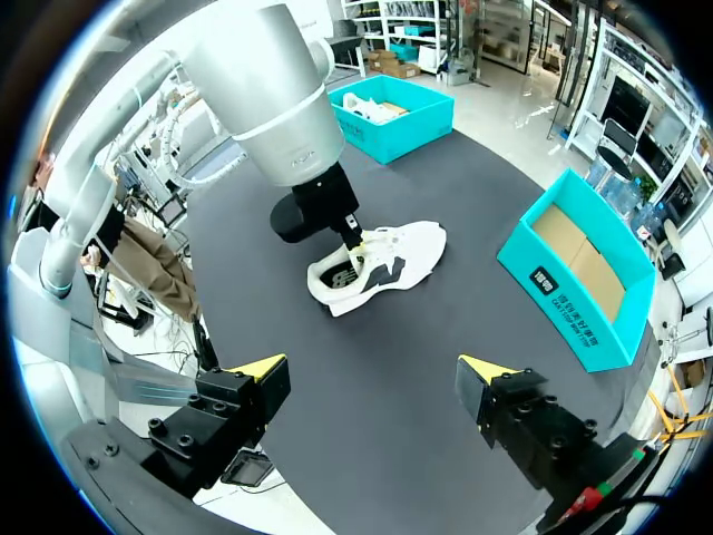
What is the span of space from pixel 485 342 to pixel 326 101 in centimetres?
45.0

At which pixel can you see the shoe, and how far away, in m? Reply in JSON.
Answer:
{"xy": [390, 260], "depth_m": 0.419}

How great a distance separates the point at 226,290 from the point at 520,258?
2.266 feet

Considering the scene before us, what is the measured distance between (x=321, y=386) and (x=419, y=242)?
13.36 inches

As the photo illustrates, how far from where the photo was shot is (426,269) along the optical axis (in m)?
0.449

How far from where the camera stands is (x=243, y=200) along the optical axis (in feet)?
2.162

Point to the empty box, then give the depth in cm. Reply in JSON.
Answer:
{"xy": [574, 292], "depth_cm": 29.8}

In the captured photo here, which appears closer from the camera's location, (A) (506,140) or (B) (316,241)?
(B) (316,241)

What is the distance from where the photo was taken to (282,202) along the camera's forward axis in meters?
0.297

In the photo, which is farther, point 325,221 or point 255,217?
point 255,217

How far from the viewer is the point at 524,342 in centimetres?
38.6

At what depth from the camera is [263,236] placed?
0.575 m

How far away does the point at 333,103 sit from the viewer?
689mm

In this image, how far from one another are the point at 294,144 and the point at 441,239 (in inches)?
13.68

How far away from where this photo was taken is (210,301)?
520 mm

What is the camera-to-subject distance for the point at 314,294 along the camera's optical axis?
0.399 metres

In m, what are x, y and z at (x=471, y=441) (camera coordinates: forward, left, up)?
(0.326, -0.182, -0.313)

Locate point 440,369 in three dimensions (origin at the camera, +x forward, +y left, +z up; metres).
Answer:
(0.395, -0.122, -0.176)

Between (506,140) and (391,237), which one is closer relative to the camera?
(391,237)
